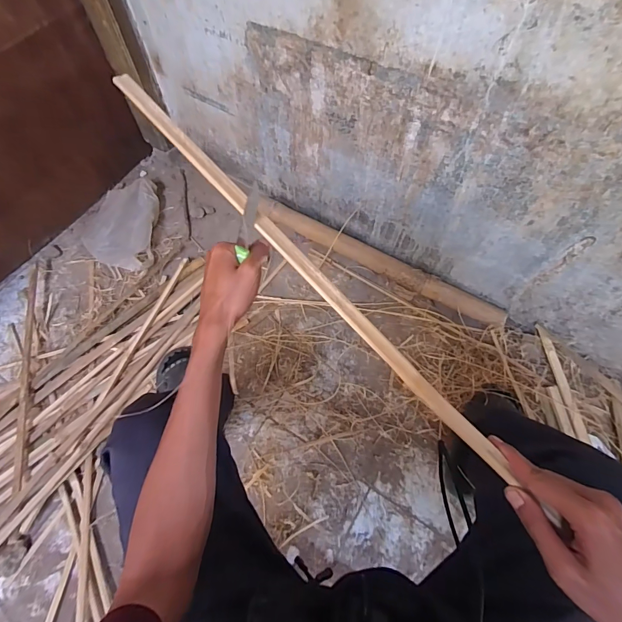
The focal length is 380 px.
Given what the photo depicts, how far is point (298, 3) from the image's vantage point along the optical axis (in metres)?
0.695

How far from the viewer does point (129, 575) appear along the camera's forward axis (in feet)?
1.264

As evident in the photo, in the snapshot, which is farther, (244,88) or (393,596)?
(244,88)

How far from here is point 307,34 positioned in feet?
2.422

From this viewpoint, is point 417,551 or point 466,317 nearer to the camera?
point 417,551

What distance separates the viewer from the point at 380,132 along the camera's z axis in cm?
84.5

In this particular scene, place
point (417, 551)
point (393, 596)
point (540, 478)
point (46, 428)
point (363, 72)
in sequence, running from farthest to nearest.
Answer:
point (46, 428)
point (417, 551)
point (363, 72)
point (393, 596)
point (540, 478)

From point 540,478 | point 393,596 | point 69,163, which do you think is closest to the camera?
point 540,478

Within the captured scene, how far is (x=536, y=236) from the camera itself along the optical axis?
848 mm

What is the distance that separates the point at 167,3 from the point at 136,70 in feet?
0.867

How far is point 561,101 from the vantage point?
1.967 feet

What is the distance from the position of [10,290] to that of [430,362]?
1303mm

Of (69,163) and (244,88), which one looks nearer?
(244,88)

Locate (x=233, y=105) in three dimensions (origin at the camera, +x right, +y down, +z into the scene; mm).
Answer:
(-223, -595, 1042)

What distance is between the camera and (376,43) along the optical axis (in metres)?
0.681

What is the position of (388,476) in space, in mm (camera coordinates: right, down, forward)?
(194, 406, 985)

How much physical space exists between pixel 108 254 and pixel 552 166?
121.1 centimetres

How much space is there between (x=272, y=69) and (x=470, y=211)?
0.587 m

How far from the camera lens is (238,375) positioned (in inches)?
41.97

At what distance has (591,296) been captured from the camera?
2.984 ft

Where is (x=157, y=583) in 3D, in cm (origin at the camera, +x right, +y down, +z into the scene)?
(-14.6, 25.7, 38.8)

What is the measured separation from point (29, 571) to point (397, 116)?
131.6 centimetres

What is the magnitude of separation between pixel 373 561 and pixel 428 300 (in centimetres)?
68.5
